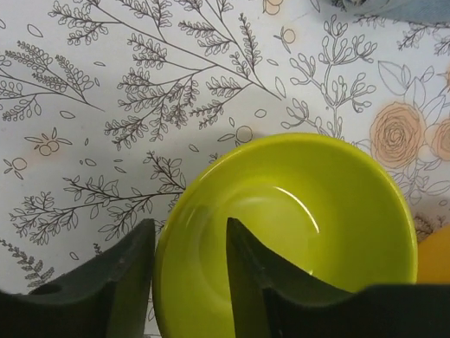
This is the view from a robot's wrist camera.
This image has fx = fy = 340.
Operator: quick check: the lime green bowl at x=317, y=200 left or right of the tool tip
A. right
B. left
Robot: A
Operator: How far does the TCP still need to travel forward to reach the level of the lime green bowl? In centimeters, please.
Robot: 2.0 centimetres.
